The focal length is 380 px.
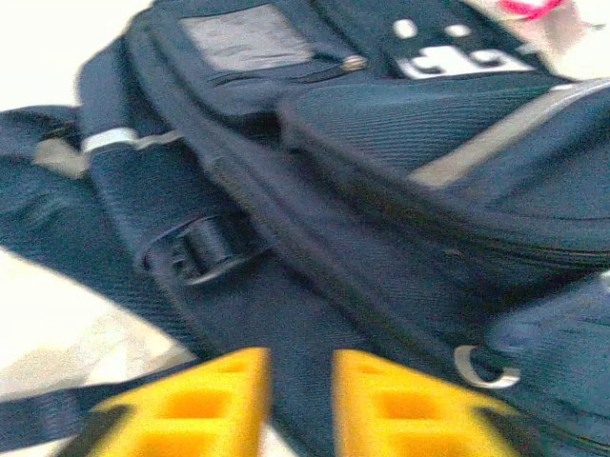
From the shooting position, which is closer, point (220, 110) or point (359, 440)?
point (359, 440)

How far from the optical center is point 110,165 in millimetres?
208

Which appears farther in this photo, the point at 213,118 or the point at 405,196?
the point at 213,118

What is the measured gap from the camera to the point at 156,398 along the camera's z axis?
6.8cm

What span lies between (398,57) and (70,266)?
0.842 ft

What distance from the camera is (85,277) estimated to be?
0.217 meters

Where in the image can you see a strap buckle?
[205,249]

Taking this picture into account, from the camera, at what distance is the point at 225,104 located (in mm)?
205

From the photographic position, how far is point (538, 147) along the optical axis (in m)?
0.094

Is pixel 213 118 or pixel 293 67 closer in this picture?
pixel 213 118

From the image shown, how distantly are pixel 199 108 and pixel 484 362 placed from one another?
185 mm

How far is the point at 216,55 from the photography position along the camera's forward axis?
0.778ft

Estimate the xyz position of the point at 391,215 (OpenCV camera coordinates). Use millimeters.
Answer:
(30, -5, 122)

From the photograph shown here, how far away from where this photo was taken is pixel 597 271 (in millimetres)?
87

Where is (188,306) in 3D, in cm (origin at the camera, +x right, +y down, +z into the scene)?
(-5.4, 3.6, 18.3)

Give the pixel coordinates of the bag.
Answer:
(381, 144)

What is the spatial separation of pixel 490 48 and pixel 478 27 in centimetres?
3.0

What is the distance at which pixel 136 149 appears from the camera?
0.216 metres

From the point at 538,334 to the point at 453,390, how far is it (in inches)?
1.50
